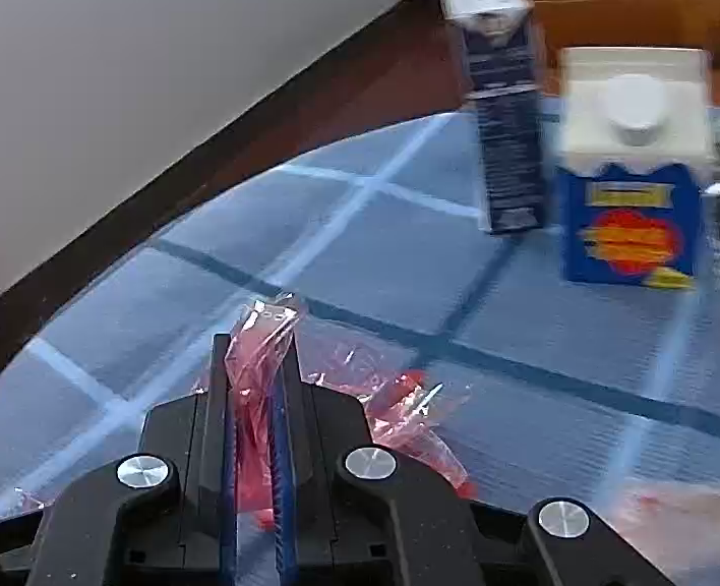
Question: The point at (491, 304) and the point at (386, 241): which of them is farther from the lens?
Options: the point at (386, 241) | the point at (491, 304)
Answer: the point at (386, 241)

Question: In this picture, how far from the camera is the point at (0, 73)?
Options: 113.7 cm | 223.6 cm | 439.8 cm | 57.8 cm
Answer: 113.7 cm

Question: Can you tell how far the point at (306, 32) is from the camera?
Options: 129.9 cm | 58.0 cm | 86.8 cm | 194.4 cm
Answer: 194.4 cm

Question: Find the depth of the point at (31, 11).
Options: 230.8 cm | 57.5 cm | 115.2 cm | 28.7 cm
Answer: 115.2 cm

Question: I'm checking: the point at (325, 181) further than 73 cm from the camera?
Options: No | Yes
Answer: No

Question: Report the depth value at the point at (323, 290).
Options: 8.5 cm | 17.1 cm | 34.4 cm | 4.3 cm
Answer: 34.4 cm

